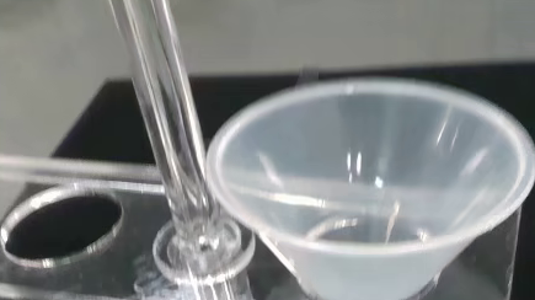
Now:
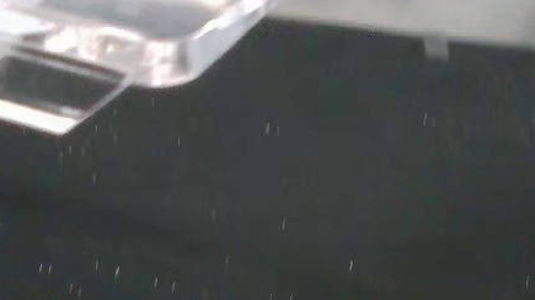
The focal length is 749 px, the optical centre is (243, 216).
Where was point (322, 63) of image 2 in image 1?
hidden
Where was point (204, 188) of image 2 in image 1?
hidden
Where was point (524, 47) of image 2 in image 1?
out of view
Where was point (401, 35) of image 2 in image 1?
out of view
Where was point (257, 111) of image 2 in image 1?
hidden
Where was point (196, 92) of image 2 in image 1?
hidden
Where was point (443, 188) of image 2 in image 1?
out of view
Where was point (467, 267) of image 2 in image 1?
out of view
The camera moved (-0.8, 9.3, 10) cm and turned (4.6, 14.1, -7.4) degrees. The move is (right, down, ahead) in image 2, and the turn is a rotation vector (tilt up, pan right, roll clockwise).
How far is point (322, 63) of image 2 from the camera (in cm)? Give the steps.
In image 1: hidden, so can't triangulate
Estimated depth ~ 54.9 cm
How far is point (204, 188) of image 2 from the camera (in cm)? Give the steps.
In image 1: hidden, so can't triangulate
Estimated depth ~ 40.1 cm
